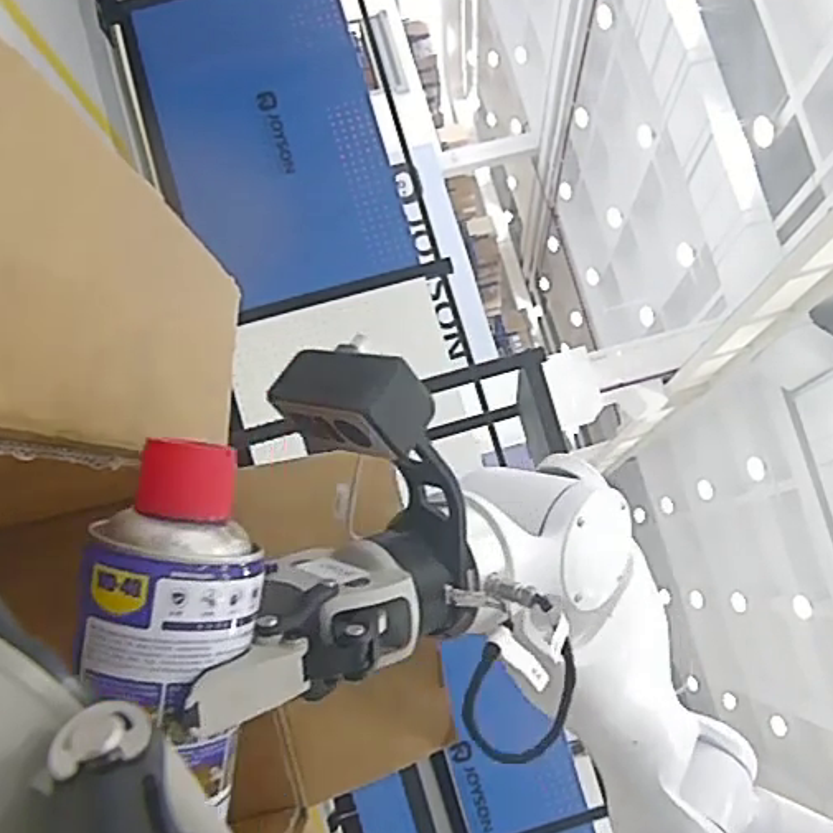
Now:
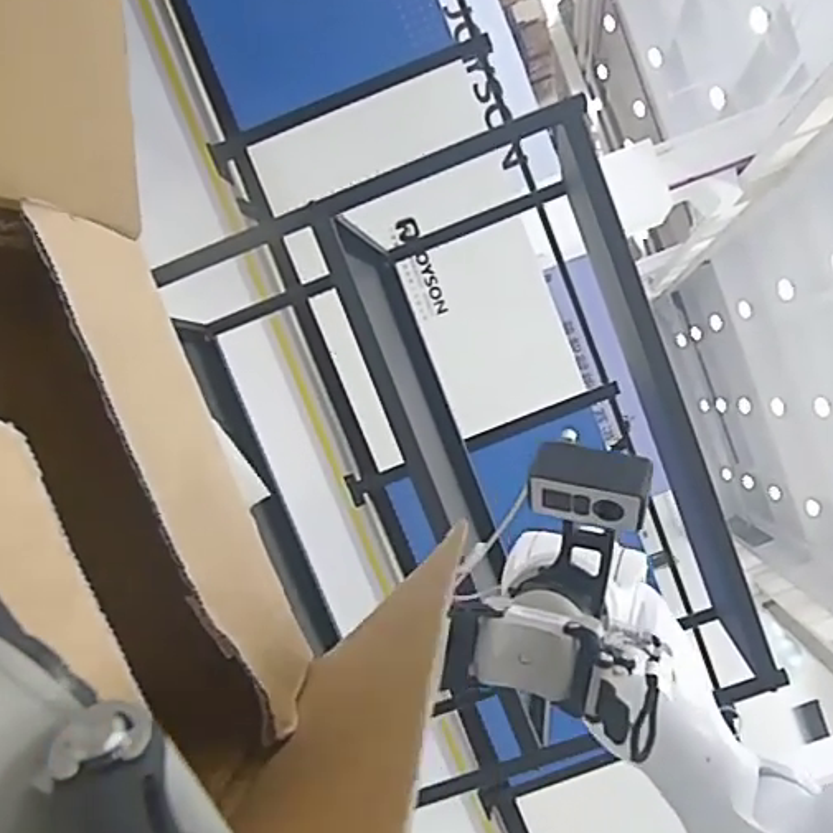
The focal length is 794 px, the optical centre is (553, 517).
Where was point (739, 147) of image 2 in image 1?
[665, 361]
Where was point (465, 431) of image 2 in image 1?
hidden
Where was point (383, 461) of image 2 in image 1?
hidden
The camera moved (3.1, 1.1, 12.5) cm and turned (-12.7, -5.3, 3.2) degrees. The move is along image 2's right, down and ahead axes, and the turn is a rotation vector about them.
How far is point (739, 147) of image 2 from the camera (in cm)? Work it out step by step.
Match in image 1: (665, 361)
Lens distortion: small
Corrected for the turn = (665, 361) rotated by (12.7, 5.3, -3.2) degrees = (738, 153)
Disparity in y = 153 - 147 = 6 px, too small to triangulate
Depth: about 557.0 cm
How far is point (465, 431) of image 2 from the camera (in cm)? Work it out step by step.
Match in image 1: hidden, so can't triangulate
Depth: about 319.5 cm
